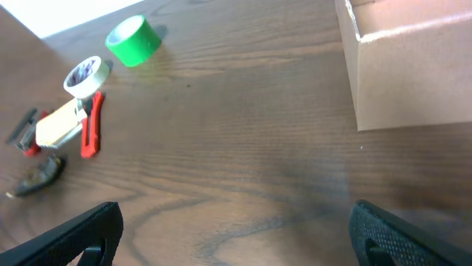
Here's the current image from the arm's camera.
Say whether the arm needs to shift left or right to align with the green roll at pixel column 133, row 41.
left
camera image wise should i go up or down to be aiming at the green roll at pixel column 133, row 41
up
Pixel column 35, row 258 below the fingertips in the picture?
yes
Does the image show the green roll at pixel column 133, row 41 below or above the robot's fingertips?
above
